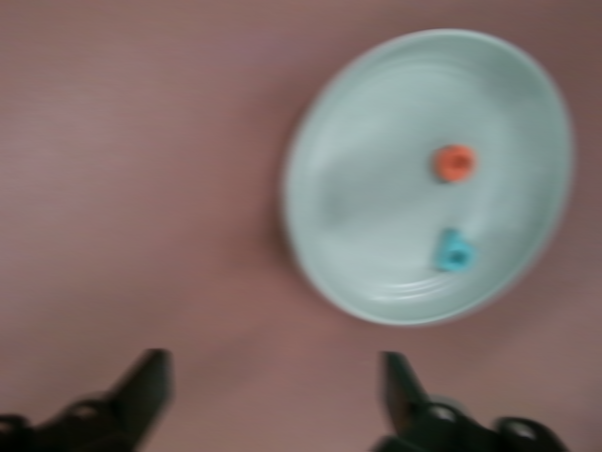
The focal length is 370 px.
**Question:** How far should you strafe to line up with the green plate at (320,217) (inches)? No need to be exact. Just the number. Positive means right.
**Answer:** 1

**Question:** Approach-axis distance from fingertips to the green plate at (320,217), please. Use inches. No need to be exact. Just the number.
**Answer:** 4

